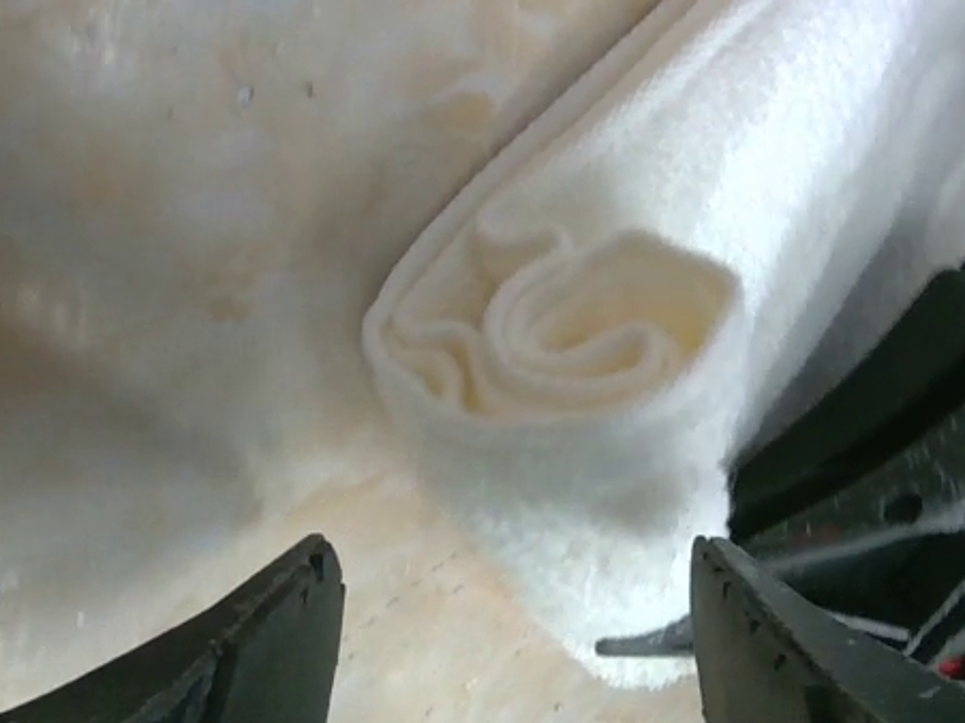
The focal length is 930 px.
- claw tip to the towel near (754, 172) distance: 8.7 cm.
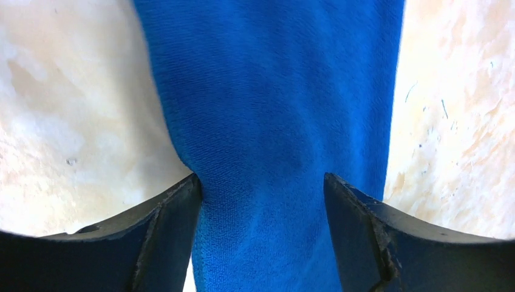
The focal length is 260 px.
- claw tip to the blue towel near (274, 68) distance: 6.2 cm.
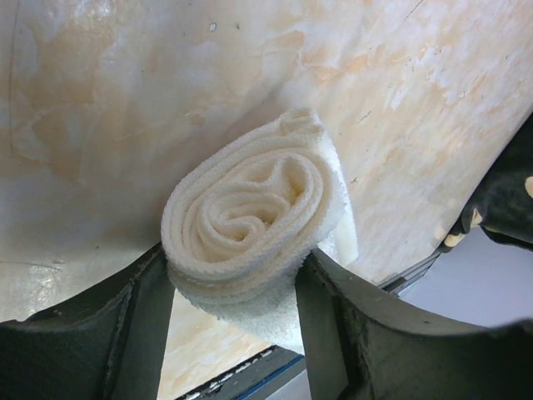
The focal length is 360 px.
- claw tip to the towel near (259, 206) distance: 2.9 cm.
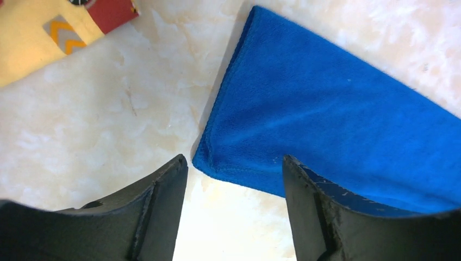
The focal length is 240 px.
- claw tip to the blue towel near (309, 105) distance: 10.9 cm.
